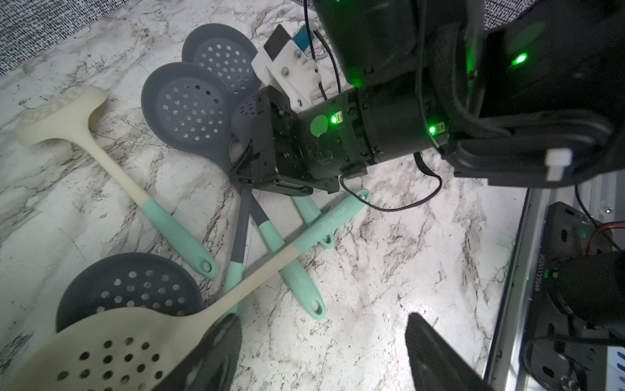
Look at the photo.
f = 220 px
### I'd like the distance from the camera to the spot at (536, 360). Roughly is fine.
21 centimetres.

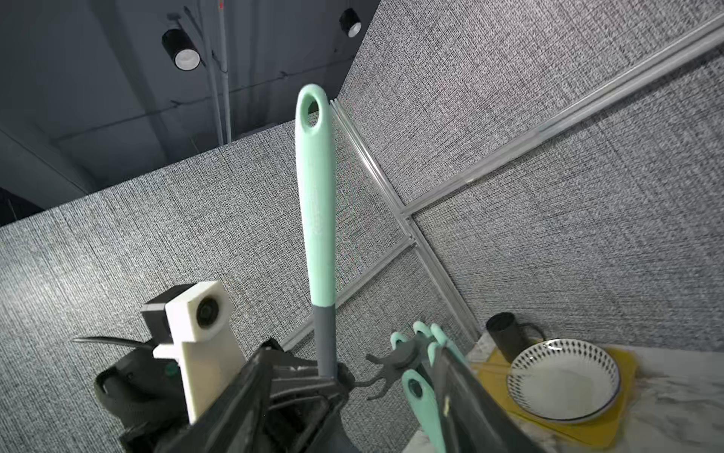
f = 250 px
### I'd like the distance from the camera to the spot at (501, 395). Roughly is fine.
63 centimetres.

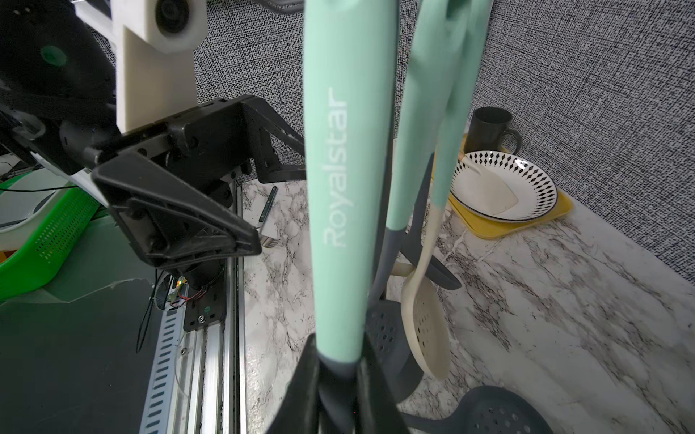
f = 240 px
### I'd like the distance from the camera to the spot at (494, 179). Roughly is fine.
56 centimetres.

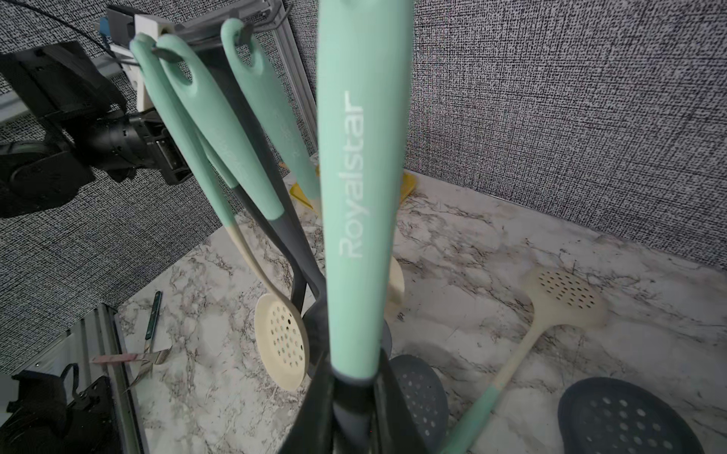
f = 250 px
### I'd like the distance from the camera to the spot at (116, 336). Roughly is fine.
56 centimetres.

